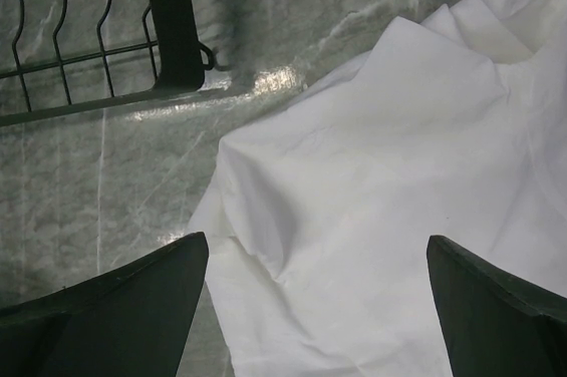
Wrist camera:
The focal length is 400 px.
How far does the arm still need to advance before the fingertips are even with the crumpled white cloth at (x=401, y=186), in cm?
Approximately 8.7 centimetres.
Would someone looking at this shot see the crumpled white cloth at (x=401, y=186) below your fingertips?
No.
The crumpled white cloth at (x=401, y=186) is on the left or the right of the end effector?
Right.
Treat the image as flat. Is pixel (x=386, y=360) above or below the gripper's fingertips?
Below.
